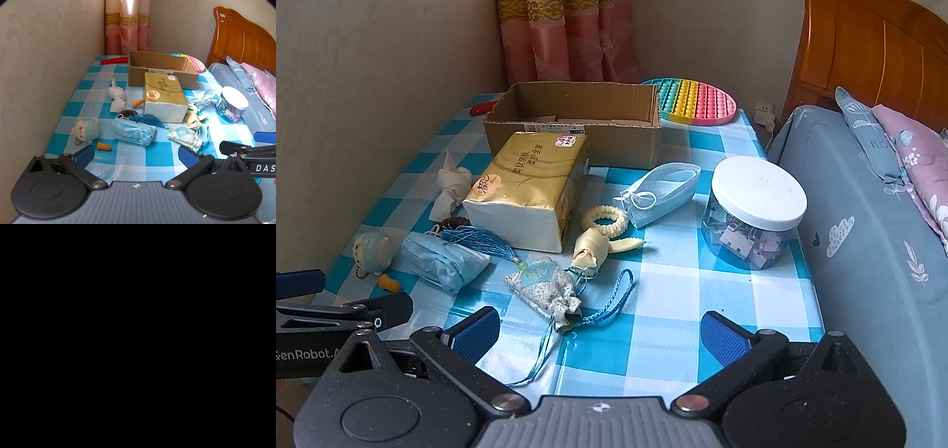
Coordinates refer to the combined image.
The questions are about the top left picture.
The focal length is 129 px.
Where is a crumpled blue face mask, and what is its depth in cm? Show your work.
Location: (132, 132)
Endpoints: (112, 123), (152, 138)
Span in pixels = sqrt((152 - 112)^2 + (138 - 123)^2) = 43 px
Actual span ≈ 8.4 cm
Depth = focal length * actual span / span in pixels = 129 * 8.4 / 43 = 25.2 cm
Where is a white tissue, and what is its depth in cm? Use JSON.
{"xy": [117, 96], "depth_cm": 32.0}
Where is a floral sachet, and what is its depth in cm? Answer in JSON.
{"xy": [184, 137], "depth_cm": 25.0}
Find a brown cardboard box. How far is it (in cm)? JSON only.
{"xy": [163, 71], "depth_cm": 35.5}
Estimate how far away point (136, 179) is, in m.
0.206
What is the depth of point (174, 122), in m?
0.298
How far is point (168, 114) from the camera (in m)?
0.281
